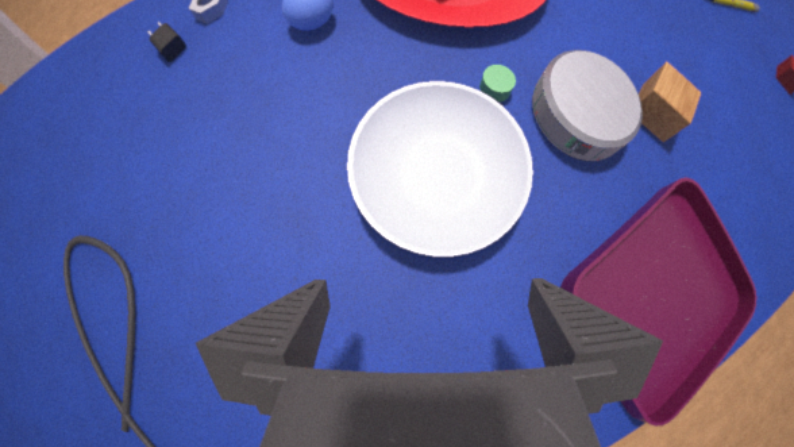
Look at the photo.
Is it an upward or downward move in the gripper's image to point at the can? -> up
Is it an upward or downward move in the gripper's image to point at the ball? -> up
Is it an upward or downward move in the gripper's image to point at the cap? -> up
